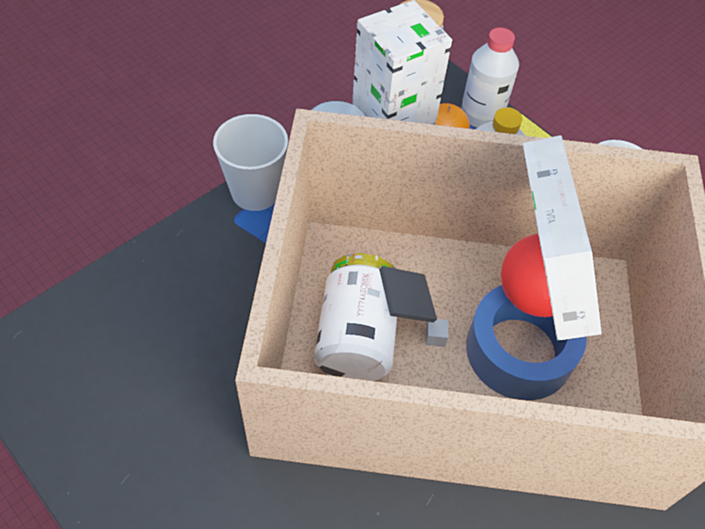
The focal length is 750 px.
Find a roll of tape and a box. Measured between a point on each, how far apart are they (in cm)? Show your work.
Roll of tape: pixel (509, 368), depth ≈ 73.8 cm
Box: pixel (400, 64), depth ≈ 75.7 cm
Offset in the image plane ≈ 32.0 cm
Depth offset = 75.7 - 73.8 = 1.9 cm
Distance = √(offset in the image plane² + depth offset²) = √(32.0² + 1.9²) = 32.1 cm
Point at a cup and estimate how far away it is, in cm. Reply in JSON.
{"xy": [252, 150], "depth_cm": 89.5}
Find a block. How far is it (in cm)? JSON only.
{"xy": [437, 333], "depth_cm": 78.7}
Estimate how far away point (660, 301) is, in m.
0.76
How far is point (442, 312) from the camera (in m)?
0.83
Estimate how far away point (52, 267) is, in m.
1.58
